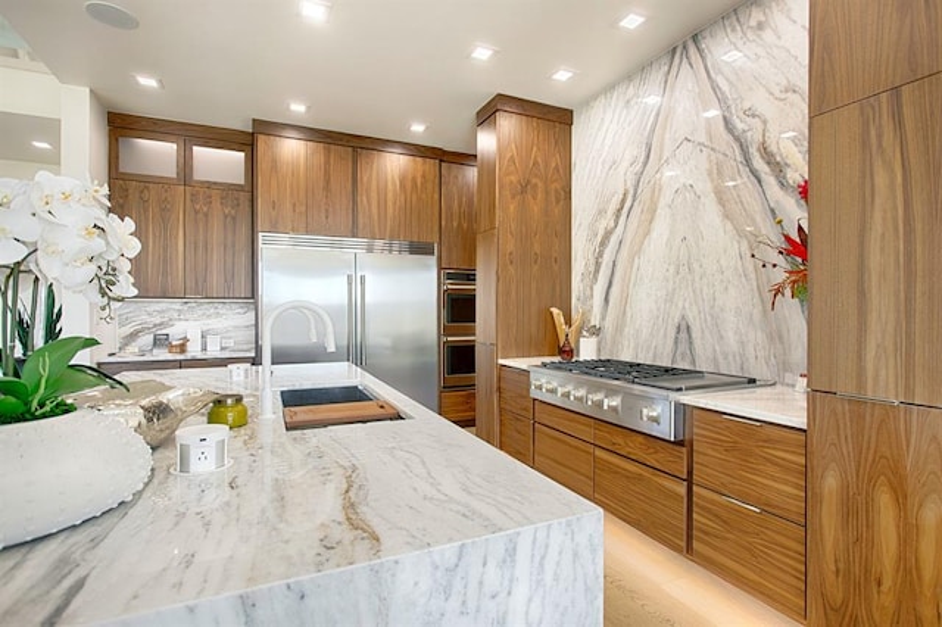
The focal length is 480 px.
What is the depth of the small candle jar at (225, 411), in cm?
140.4
